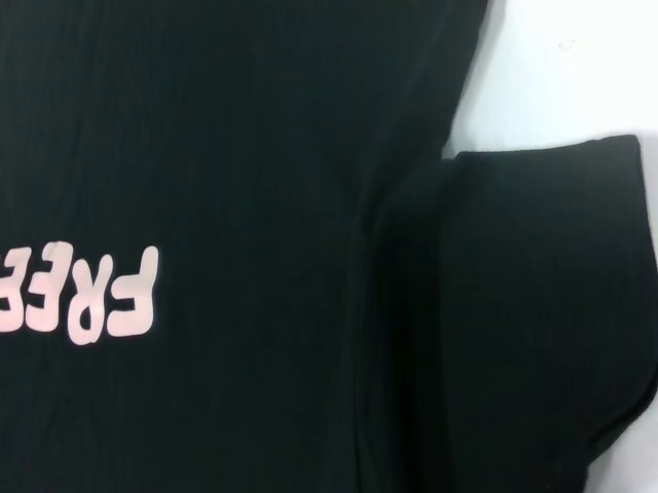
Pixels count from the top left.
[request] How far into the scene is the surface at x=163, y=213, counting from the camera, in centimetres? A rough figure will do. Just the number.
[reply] 33
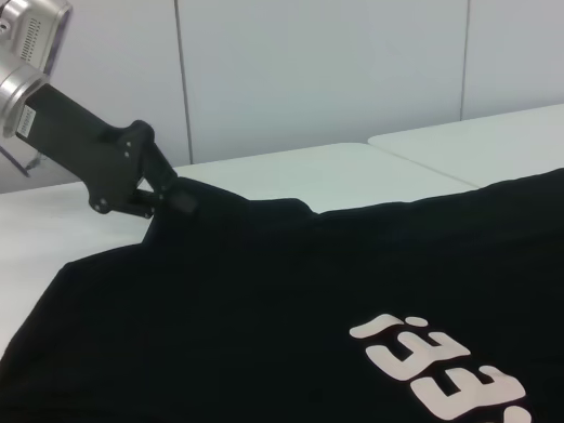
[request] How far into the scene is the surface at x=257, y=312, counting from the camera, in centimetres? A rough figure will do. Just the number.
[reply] 42
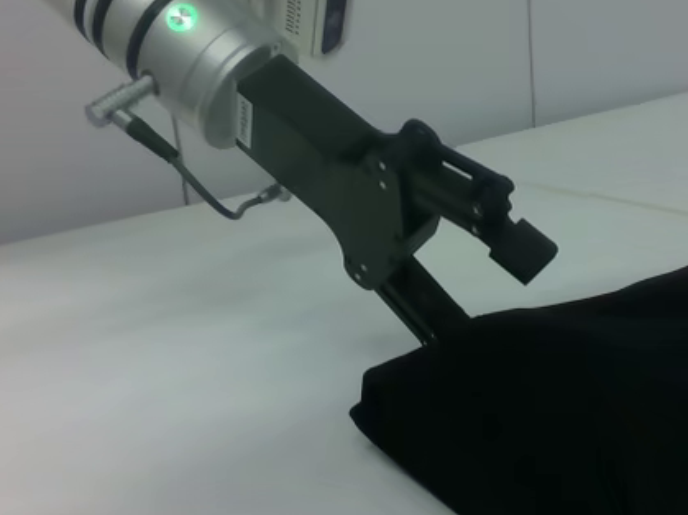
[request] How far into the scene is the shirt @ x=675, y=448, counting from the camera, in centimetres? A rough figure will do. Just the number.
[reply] 36
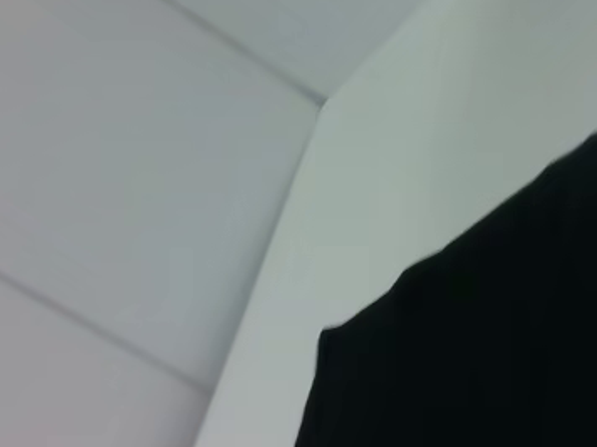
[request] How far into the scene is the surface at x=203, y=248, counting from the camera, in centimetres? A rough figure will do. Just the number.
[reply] 110
